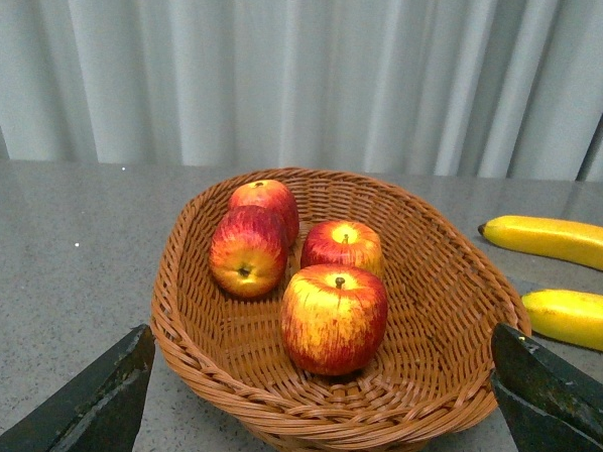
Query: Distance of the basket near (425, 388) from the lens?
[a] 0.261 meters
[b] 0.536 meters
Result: [a] 0.261 meters
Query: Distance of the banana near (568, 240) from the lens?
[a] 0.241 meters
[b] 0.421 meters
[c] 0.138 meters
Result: [b] 0.421 meters
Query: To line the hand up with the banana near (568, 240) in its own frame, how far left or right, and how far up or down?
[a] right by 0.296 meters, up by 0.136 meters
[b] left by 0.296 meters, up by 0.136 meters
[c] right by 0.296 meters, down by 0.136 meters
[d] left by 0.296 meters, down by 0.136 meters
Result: [c] right by 0.296 meters, down by 0.136 meters
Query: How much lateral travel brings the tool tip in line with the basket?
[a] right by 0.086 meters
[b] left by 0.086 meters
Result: [a] right by 0.086 meters
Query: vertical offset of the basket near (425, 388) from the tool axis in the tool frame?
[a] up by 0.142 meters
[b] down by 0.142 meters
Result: [b] down by 0.142 meters
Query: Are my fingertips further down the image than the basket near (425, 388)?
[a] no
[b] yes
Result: [a] no
